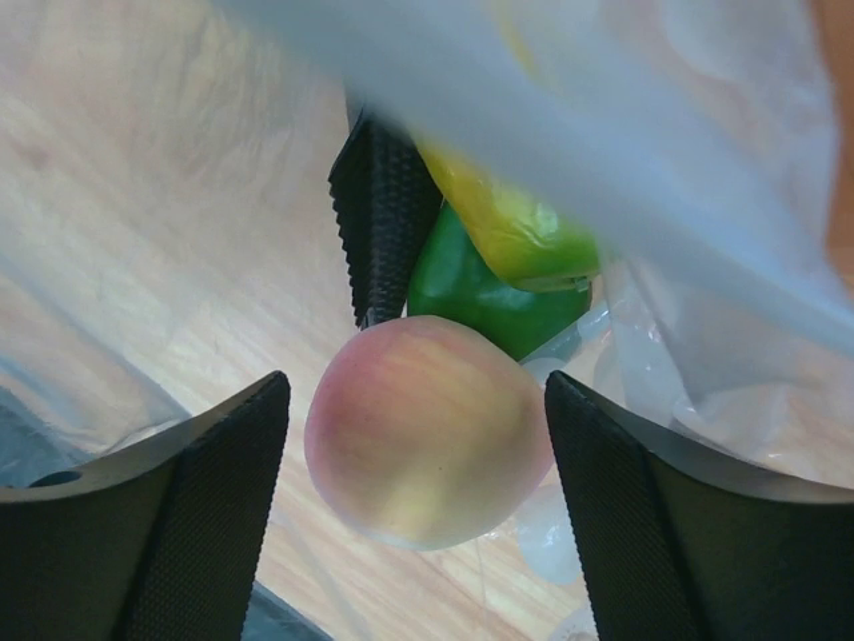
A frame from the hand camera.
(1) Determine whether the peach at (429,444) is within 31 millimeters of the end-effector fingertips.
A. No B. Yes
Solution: B
